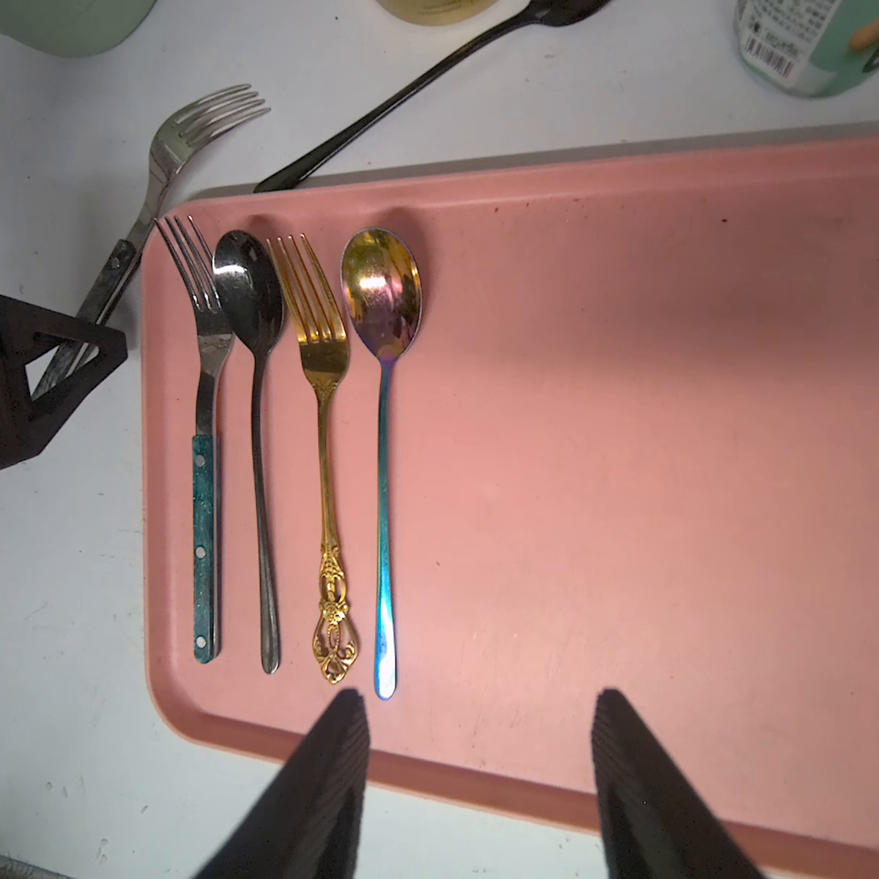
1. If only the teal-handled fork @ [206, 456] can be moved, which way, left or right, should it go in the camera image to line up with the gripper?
right
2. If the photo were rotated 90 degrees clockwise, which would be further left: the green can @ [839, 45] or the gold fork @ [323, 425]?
the gold fork
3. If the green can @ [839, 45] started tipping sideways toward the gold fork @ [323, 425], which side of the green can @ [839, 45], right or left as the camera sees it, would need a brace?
left
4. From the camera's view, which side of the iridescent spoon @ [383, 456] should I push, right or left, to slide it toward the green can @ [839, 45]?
left
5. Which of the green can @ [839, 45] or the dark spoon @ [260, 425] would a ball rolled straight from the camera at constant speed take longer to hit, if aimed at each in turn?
the dark spoon
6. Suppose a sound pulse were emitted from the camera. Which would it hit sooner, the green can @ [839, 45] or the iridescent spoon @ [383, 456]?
the green can
